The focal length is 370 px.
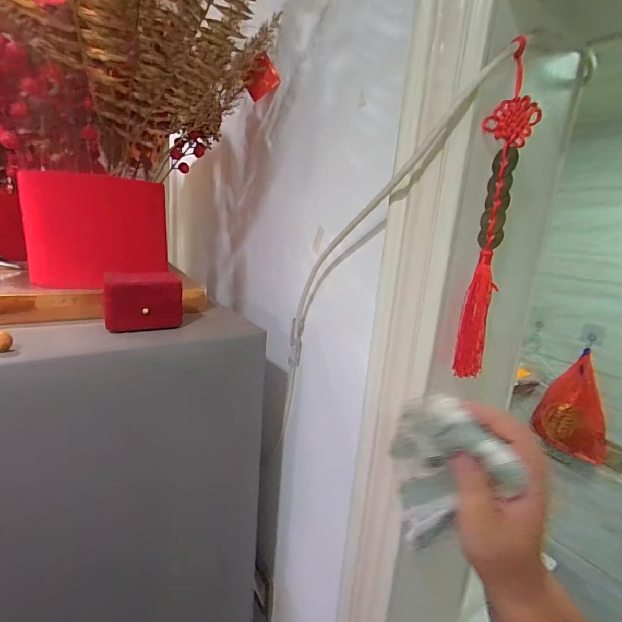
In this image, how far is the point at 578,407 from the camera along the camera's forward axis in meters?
1.10

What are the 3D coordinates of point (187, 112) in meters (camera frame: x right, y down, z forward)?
(-0.152, -0.243, 0.448)

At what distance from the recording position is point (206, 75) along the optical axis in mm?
418

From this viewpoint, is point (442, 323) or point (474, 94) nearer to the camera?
point (474, 94)

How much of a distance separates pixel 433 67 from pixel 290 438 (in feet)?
1.52

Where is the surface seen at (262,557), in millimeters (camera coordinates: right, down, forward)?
(-84, 428, 634)

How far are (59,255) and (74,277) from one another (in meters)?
0.03

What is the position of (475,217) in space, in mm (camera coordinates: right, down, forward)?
(138, -78, 307)

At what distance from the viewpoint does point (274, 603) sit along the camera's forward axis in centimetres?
61.4

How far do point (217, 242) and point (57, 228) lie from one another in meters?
0.30

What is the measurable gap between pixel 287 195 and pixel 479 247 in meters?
0.28

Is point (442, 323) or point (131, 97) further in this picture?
point (131, 97)

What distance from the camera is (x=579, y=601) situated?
1.16 metres

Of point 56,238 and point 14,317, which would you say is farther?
point 56,238

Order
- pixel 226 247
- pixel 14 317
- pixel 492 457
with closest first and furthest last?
pixel 492 457
pixel 14 317
pixel 226 247

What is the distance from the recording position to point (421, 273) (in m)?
0.32

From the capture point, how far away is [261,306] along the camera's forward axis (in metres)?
0.59

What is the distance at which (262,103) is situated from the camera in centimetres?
54.1

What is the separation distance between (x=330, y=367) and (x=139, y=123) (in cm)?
35.9

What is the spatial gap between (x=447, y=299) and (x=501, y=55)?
0.610 ft

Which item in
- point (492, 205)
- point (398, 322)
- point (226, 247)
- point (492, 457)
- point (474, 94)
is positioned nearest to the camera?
point (492, 457)

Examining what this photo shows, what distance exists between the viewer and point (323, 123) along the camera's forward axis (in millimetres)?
426

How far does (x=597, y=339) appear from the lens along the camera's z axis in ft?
3.80
